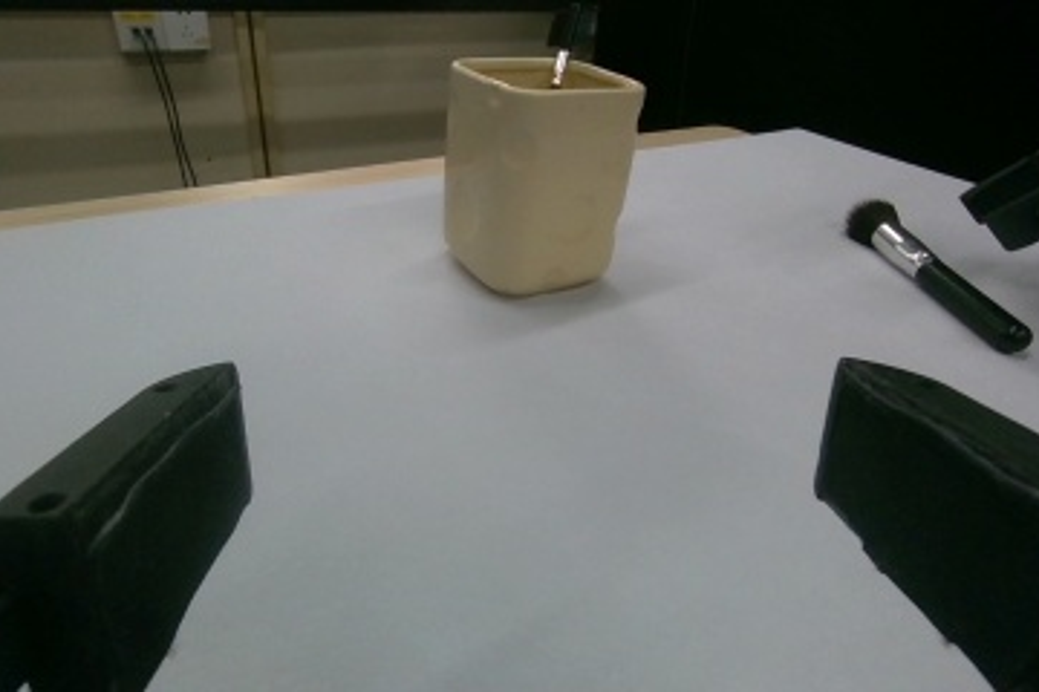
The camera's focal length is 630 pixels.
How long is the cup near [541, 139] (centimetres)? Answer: 13.6 cm.
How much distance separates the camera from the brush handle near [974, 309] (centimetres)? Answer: 34.2 cm.
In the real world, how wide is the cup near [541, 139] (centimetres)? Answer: 9.4 cm.
